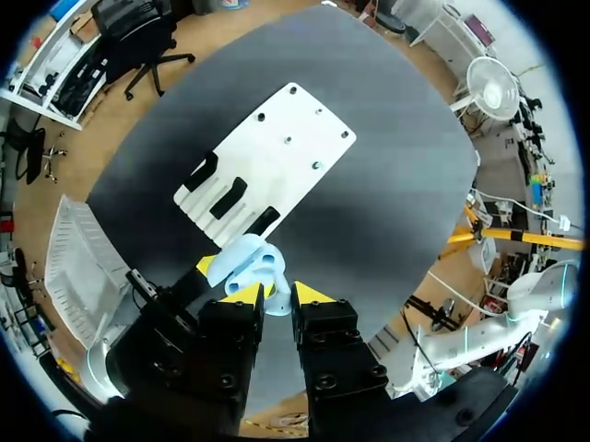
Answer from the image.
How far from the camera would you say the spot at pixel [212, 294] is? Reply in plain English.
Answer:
I'd estimate 302 mm.
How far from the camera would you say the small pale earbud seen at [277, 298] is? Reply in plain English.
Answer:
I'd estimate 105 mm.
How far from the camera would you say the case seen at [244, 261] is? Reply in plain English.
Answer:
I'd estimate 128 mm.
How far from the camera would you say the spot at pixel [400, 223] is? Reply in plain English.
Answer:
I'd estimate 330 mm.
